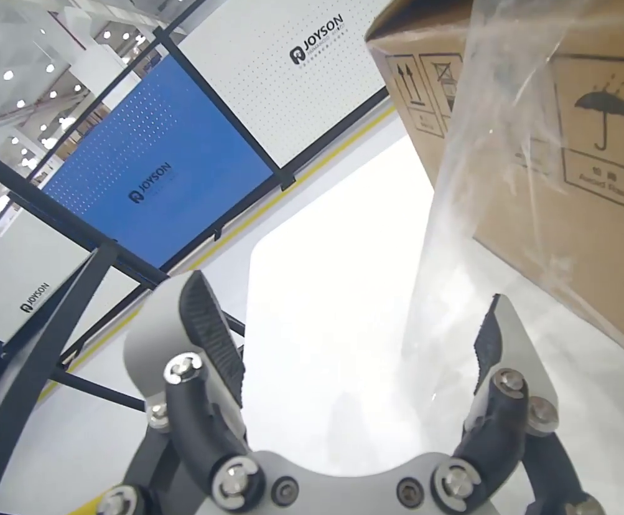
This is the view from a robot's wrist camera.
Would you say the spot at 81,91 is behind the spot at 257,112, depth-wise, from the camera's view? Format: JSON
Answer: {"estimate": true}
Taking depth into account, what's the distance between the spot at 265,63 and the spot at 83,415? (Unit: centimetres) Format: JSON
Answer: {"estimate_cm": 250}
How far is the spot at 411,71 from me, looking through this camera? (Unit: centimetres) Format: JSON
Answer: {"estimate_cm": 16}
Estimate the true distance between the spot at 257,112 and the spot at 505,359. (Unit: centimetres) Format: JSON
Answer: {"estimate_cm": 232}
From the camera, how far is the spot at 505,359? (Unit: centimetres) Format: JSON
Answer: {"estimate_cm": 9}
